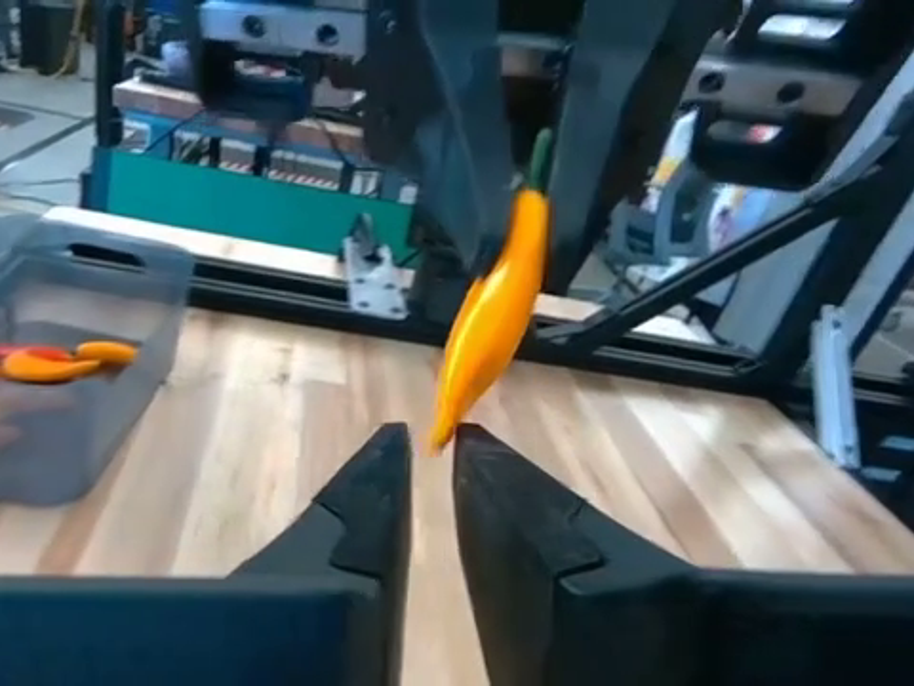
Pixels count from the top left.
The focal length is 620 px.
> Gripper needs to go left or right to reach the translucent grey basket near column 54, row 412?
left
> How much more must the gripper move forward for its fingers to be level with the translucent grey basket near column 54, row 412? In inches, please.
6.9
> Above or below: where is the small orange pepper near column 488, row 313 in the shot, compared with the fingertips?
Above.
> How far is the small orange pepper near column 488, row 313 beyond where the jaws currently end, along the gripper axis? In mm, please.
6
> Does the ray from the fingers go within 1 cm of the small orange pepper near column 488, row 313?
Nope.
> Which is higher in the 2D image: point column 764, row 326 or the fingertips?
Point column 764, row 326.
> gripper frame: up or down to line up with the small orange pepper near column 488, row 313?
up
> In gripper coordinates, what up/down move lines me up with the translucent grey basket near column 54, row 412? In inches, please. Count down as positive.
3.0
